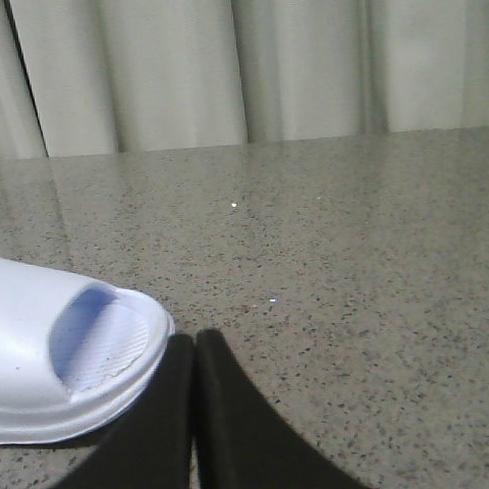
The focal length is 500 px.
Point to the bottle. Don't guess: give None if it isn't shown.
None

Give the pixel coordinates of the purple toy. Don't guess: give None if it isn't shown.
None

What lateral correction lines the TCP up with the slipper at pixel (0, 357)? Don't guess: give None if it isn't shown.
8.1 centimeters left.

